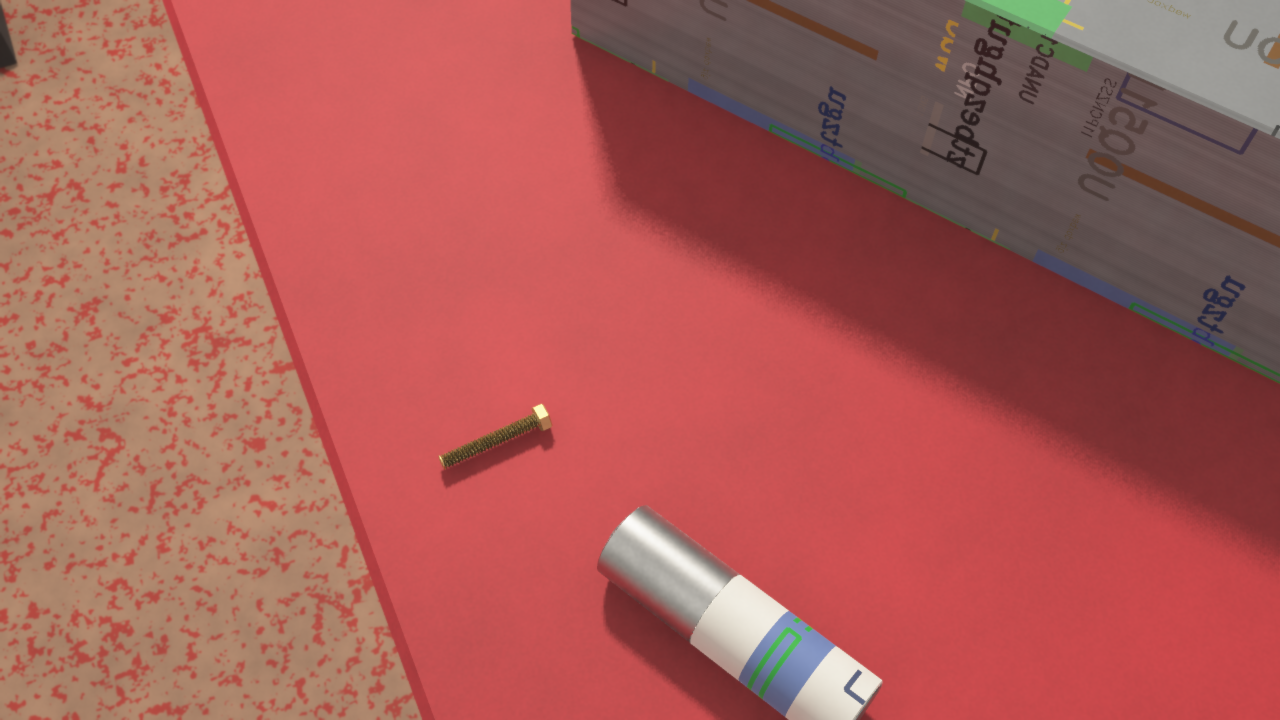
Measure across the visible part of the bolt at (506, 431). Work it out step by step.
True size ≈ 2.1 cm
Edges: (440, 460), (548, 414)
Apparent size = √((548 − 440)² + (460 − 414)²) = 117 px
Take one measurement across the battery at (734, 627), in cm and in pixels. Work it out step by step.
True size ≈ 1.4 cm
Edges: (711, 659), (761, 591)
Apparent size = √((761 − 711)² + (659 − 591)²) = 84 px
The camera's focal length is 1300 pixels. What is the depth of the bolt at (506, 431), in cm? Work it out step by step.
Distance from the camera = focal length × true size ÷ apparent size = 1300 × 2.1 ÷ 117 = 23.3 cm
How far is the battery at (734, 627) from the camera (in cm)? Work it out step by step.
Distance from the camera = focal length × true size ÷ apparent size = 1300 × 1.4 ÷ 84 = 21.7 cm
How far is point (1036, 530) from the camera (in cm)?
23.7
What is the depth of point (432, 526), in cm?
23.6
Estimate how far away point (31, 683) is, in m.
1.156
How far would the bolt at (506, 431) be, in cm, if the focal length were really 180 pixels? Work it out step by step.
Distance from the camera = focal length × true size ÷ apparent size = 180 × 2.1 ÷ 117 = 3.2 cm
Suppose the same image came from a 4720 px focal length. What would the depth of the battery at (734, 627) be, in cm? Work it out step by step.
Distance from the camera = focal length × true size ÷ apparent size = 4720 × 1.4 ÷ 84 = 78.7 cm
